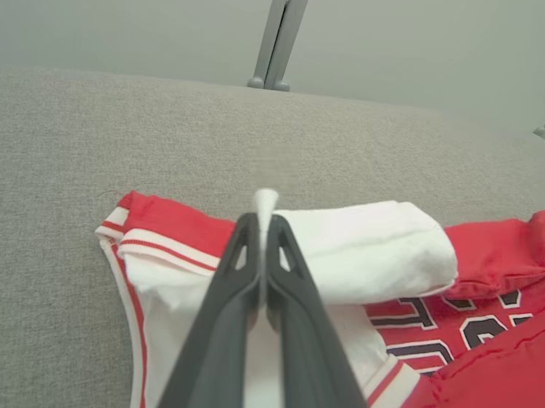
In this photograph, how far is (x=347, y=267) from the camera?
0.437 ft

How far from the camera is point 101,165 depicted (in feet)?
0.851

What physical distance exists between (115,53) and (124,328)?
0.672 meters

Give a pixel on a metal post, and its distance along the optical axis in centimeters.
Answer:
(284, 24), 77.1 centimeters

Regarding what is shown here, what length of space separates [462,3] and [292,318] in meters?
1.061

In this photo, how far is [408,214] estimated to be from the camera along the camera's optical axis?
15.6 centimetres

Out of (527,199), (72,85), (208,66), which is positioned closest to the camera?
(72,85)

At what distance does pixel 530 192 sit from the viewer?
44.4 centimetres

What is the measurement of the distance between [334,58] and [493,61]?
1.708 ft

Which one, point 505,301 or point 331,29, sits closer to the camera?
point 505,301

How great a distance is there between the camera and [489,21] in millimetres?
942

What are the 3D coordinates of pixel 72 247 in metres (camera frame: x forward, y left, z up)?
(0.203, 0.119, -0.026)

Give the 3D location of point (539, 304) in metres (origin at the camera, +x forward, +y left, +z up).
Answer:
(0.291, -0.215, -0.081)

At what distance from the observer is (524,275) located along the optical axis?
0.892ft

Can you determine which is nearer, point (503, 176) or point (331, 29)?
point (503, 176)

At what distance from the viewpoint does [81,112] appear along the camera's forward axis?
0.997 feet

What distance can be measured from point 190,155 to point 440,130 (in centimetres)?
38.2

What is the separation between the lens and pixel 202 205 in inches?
10.13
